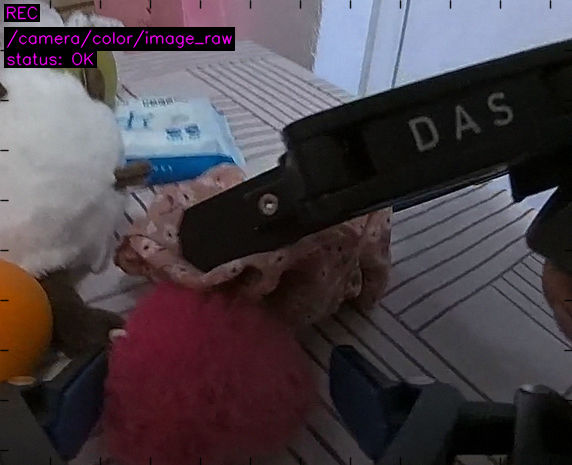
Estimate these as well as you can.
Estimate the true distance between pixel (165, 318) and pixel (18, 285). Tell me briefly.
Straight-line distance, pixel (165, 318) to pixel (18, 285): 4.9 cm.
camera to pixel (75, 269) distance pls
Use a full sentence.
From where the picture was taken, pixel (75, 269) is about 19.0 cm away.
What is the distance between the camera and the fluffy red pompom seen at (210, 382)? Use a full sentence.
The distance from the camera to the fluffy red pompom seen at (210, 382) is 12.7 cm.
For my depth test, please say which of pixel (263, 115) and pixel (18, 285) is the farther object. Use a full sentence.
Of the two, pixel (263, 115) and pixel (18, 285), the farther is pixel (263, 115).
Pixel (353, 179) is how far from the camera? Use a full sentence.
The distance from the camera to pixel (353, 179) is 11.2 cm.
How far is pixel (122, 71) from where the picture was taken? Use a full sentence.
Pixel (122, 71) sits 37.8 cm from the camera.
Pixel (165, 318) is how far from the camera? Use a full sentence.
The image puts pixel (165, 318) at a depth of 14.0 cm.
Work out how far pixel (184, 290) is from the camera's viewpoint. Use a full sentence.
Pixel (184, 290) lies at roughly 14.9 cm from the camera.
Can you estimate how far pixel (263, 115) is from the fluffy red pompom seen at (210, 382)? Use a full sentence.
As the crow flies, the fluffy red pompom seen at (210, 382) to pixel (263, 115) is 24.2 cm.
